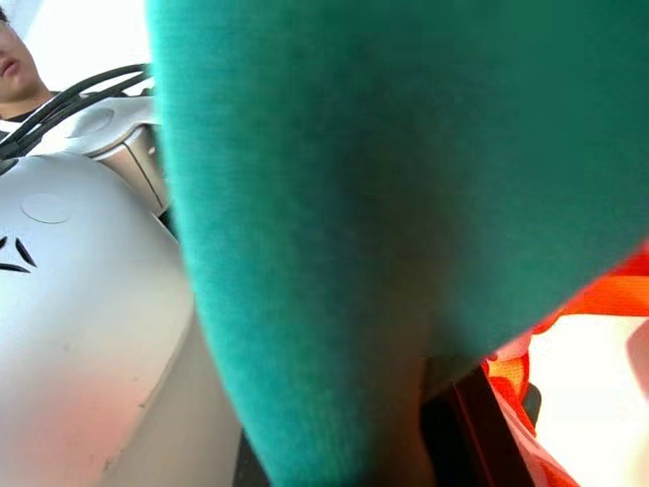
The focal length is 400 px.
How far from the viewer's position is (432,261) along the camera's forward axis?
0.061m

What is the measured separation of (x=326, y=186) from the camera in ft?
0.179

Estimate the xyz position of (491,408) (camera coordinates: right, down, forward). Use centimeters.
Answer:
(2.8, 2.7, 6.4)

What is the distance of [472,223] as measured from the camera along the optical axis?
0.061 meters

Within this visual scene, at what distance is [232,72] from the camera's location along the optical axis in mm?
51

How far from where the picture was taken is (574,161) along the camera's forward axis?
6.0 cm

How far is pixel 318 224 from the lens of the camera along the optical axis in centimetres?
5.5

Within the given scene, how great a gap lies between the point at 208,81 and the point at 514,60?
0.043m

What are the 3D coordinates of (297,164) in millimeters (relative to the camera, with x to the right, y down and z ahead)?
(-3, -10, 54)

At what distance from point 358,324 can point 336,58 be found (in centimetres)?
3.6

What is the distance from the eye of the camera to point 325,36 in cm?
5.2

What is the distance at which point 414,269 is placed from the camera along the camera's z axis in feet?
0.196

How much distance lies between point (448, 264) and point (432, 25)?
34 millimetres

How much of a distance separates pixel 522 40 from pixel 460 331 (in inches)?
1.73

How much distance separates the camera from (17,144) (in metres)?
0.188

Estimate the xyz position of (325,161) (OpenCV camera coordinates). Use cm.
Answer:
(0.1, -1.1, 5.4)

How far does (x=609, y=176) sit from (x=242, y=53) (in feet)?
0.186
